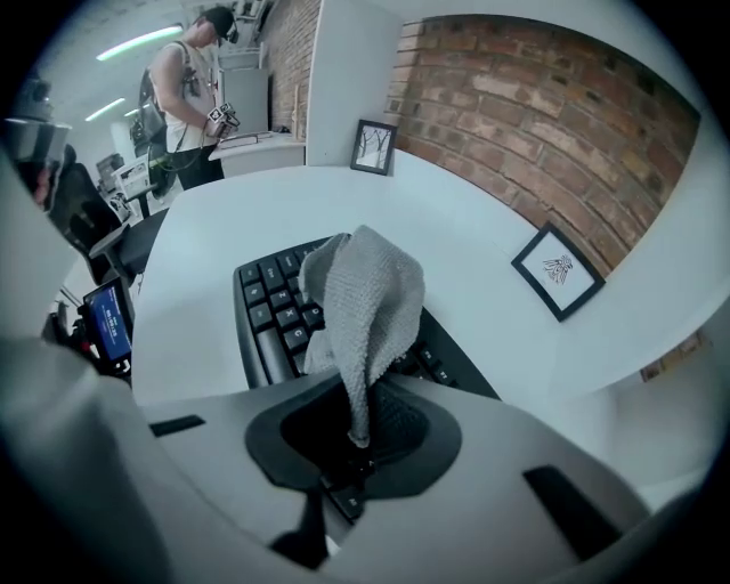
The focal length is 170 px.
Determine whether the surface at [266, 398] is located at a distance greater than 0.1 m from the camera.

Nope

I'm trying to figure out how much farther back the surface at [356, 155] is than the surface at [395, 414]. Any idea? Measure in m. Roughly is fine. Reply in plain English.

That's about 0.37 m.

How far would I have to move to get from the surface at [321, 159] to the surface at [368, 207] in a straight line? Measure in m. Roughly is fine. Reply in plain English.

It's about 0.30 m.

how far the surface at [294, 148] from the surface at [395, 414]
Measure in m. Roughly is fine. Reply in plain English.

I get 1.17 m.

